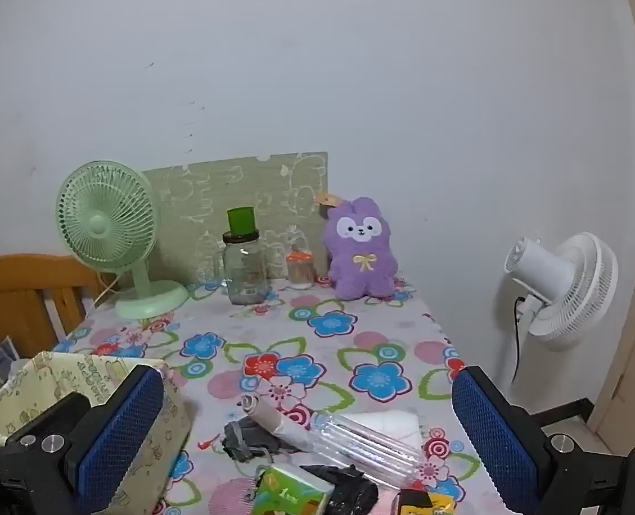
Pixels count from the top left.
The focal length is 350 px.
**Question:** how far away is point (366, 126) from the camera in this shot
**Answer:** 28 inches.

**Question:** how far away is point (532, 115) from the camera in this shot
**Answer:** 28 inches.

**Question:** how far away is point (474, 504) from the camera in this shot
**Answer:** 9 inches.

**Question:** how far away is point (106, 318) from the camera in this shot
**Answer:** 25 inches.

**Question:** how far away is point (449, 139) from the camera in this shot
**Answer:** 29 inches.

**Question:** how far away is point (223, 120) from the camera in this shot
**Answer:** 28 inches.

